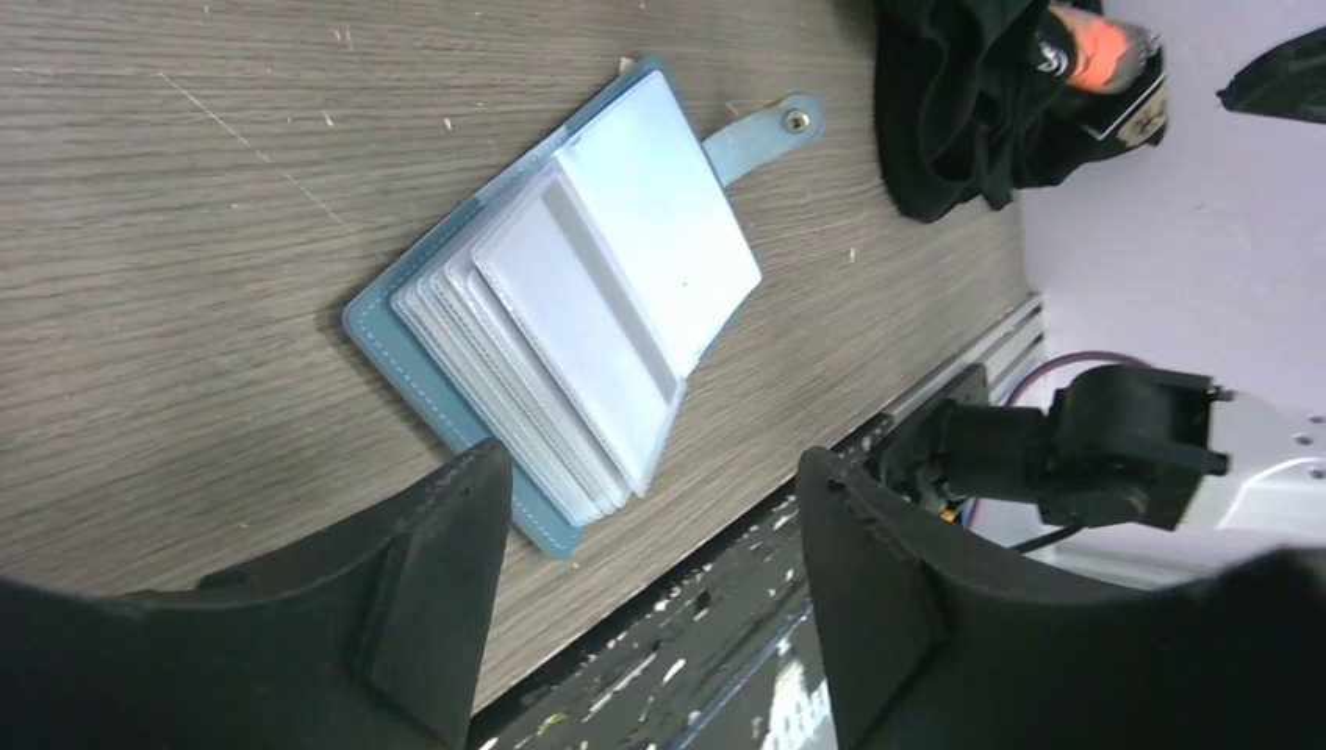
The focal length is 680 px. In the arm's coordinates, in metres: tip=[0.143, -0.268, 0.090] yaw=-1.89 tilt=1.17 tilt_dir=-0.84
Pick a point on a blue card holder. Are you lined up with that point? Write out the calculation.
Blue card holder: pixel (785, 125)
Going straight down, the gripper lands at: (458, 448)
Gap right in the image: about 0.122 m
Gap up in the image: about 0.126 m
Image right, in the arm's axes = (cos(yaw), sin(yaw)) = (cos(-1.89), sin(-1.89)) = (-0.314, -0.949)
Image up, in the arm's axes = (-sin(yaw), cos(yaw)) = (0.949, -0.314)
Move = gap right * image right + gap up * image up = 0.122 * (-0.314, -0.949) + 0.126 * (0.949, -0.314) = (0.081, -0.155) m
New position = tip + move = (0.143, -0.268) + (0.081, -0.155) = (0.224, -0.423) m
Length of the move = sqrt(0.081^2 + (-0.155)^2) = 0.175 m
Lined up (within 0.02 m)? 0.175 >= 0.02, so no
